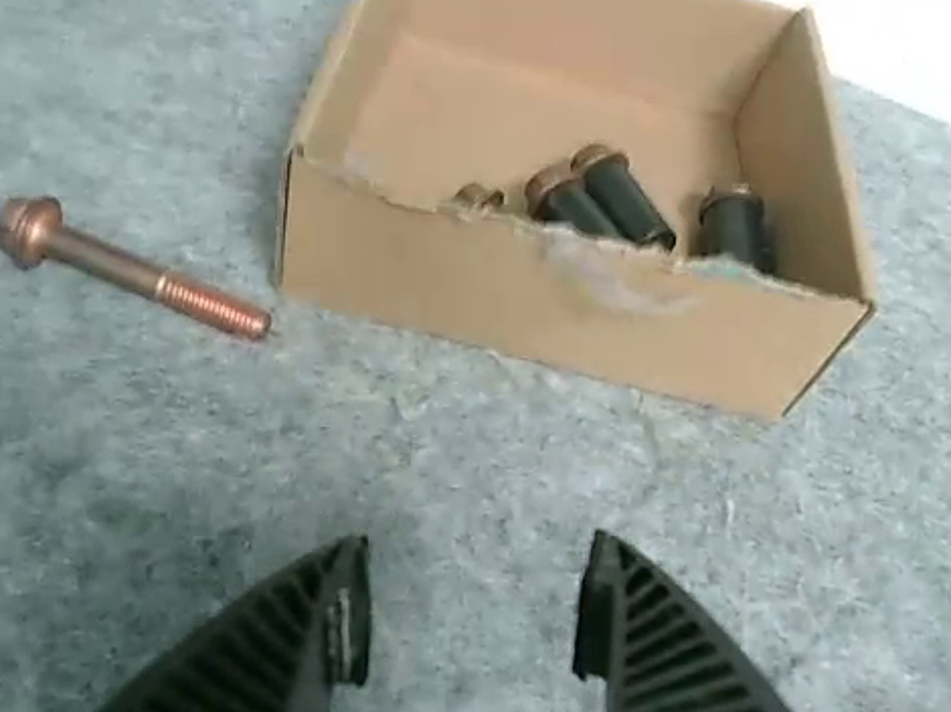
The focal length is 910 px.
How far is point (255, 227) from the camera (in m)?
0.271
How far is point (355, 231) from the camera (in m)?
0.231
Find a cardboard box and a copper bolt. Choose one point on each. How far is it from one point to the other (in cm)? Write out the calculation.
Cardboard box: pixel (494, 47), depth ≈ 34.9 cm
Copper bolt: pixel (33, 229), depth ≈ 23.8 cm
Offset in the image plane ≈ 15.5 cm
Depth offset = 34.9 − 23.8 = 11.1 cm
Straight-line distance = √(offset in the image plane² + depth offset²) = √(15.5² + 11.1²) = 19.1 cm
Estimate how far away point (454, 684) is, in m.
0.195
